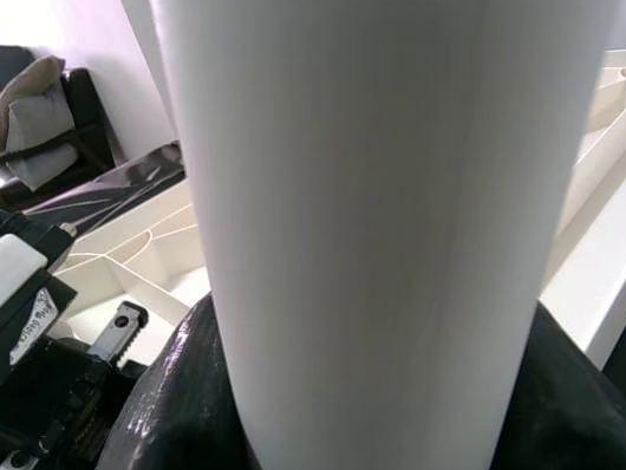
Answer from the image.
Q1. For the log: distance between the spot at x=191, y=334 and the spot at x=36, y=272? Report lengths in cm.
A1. 7.8 cm

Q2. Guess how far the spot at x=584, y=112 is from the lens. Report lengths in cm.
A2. 5.0 cm

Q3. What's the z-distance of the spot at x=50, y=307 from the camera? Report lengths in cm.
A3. 12.2 cm

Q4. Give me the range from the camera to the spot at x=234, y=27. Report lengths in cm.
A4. 4.4 cm

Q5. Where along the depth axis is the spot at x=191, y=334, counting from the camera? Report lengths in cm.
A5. 6.6 cm

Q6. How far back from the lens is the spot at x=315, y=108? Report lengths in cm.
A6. 4.5 cm

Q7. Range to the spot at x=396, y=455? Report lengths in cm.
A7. 5.4 cm

